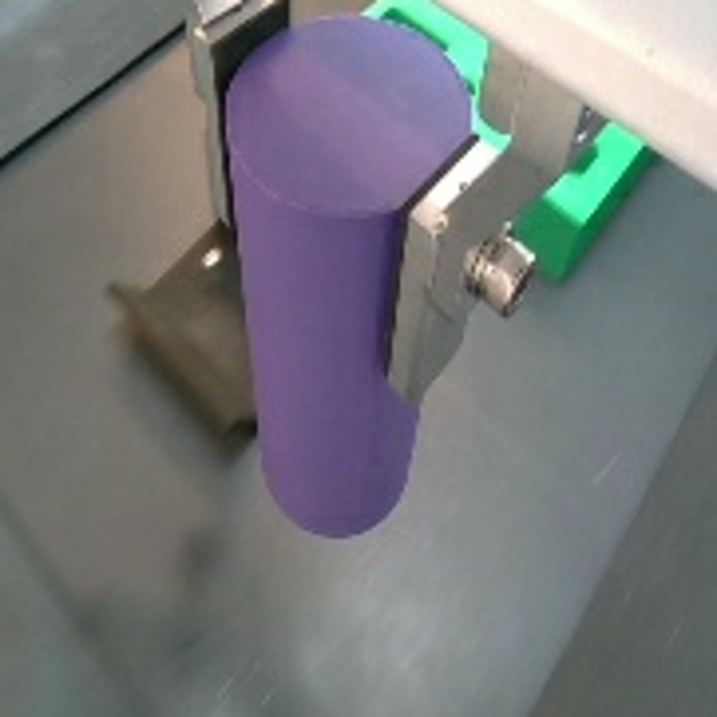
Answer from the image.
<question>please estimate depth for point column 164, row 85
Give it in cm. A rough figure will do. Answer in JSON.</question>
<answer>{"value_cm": 55}</answer>
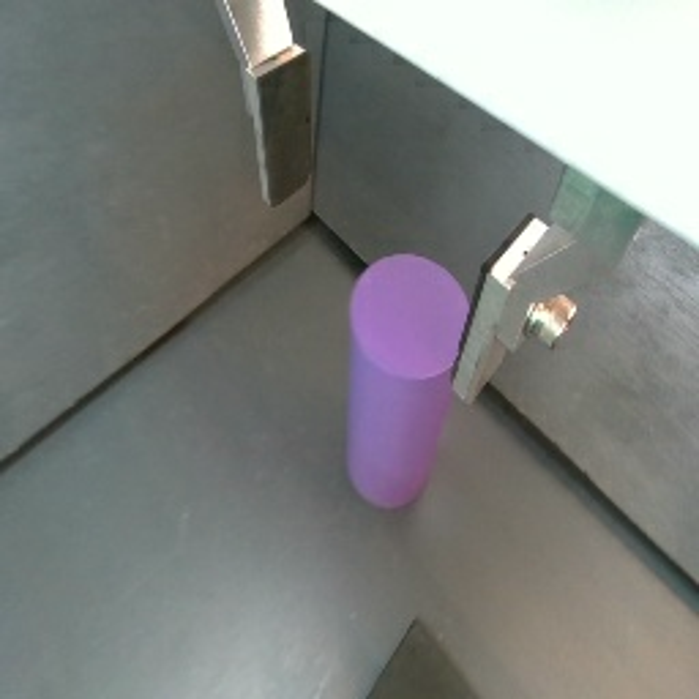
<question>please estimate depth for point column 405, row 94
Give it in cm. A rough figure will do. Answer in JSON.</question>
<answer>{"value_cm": 30}</answer>
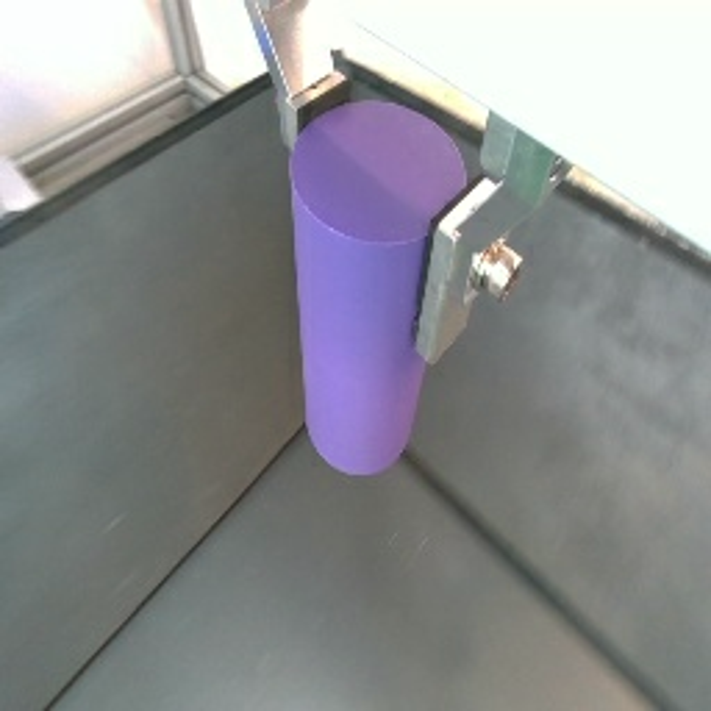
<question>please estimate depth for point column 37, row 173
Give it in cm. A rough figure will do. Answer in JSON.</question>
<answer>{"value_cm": 65}</answer>
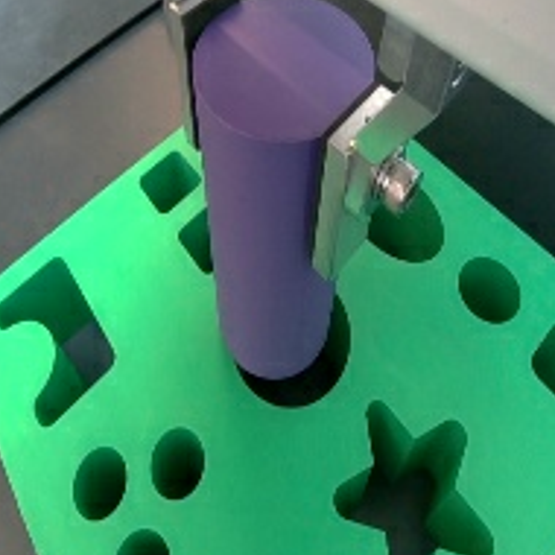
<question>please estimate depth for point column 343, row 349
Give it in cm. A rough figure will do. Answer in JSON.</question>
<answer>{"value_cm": 22}</answer>
